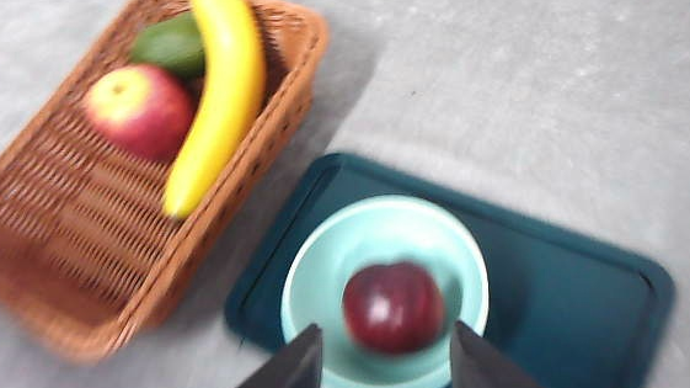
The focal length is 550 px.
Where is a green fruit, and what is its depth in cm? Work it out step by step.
Location: (171, 43)
Opposite edges: (157, 23), (175, 76)
Size in the image = √((175 - 157)² + (76 - 23)²) = 56 px
Actual size ≈ 4.3 cm
Depth = focal length · actual size / size in the image = 550 · 4.3 / 56 = 42.2 cm
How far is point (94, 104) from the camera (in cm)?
40.5
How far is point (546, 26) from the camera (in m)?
0.450
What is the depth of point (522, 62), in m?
0.440
